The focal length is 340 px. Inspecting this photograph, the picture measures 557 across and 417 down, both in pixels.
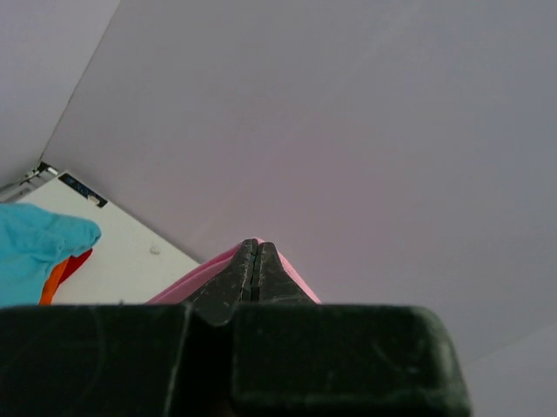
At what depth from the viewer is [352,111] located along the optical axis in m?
0.647

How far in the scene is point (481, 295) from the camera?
0.837 m

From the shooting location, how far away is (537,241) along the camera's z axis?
2.443ft

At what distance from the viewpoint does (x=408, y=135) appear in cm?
65.9

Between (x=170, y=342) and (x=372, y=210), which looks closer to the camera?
(x=170, y=342)

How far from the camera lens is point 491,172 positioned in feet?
2.227

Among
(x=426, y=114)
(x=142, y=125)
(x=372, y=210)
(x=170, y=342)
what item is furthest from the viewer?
(x=372, y=210)

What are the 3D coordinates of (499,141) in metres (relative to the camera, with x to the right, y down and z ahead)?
(0.436, -0.135, 0.646)

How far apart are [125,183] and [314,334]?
0.822 m

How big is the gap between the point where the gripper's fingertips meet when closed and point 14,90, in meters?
0.548

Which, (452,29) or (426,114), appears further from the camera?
(426,114)

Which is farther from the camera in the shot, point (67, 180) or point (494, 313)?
point (494, 313)

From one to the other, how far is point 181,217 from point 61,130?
1.026 feet

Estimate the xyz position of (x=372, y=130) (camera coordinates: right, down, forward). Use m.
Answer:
(0.196, -0.157, 0.661)

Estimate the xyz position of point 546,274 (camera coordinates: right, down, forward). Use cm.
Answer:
(63.8, 14.5, 78.6)

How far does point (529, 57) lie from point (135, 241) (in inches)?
32.98

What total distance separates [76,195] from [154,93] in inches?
11.52

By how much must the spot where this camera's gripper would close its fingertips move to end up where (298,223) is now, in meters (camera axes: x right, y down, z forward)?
(0.068, 0.011, 0.639)

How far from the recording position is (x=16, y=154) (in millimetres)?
645

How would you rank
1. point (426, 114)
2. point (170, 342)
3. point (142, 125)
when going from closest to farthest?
point (170, 342), point (426, 114), point (142, 125)

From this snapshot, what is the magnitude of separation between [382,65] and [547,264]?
603mm

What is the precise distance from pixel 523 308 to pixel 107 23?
1.114 m

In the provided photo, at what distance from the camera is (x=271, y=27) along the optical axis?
23.00 inches

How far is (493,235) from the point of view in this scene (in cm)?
75.0

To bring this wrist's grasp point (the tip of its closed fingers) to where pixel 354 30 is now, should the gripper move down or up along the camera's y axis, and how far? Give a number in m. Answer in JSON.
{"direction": "up", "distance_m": 0.324}

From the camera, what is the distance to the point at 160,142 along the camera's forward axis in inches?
28.21

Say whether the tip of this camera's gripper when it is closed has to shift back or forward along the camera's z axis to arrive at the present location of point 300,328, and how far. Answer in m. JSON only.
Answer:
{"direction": "back", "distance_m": 0.116}
